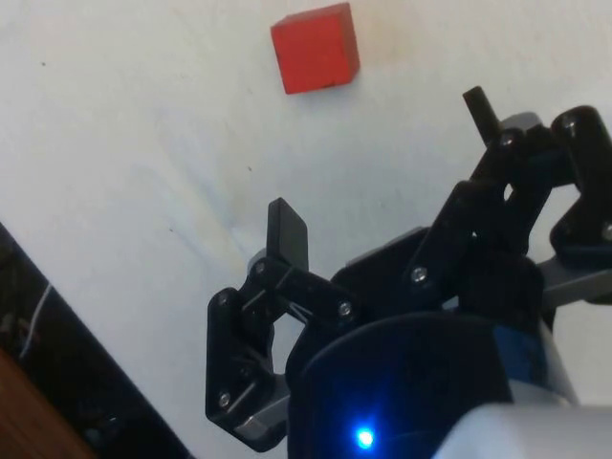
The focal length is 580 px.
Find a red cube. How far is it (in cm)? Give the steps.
Location: (316, 43)
Endpoints: (277, 57), (355, 41)
Apparent span = sqrt((355 - 277)^2 + (57 - 41)^2) = 80 px
Actual span: about 5.8 cm
Depth = focal length * actual span / apparent span = 580 * 5.8 / 80 = 42.0 cm
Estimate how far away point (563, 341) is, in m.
0.53
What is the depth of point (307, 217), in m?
0.53
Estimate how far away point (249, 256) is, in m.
0.56
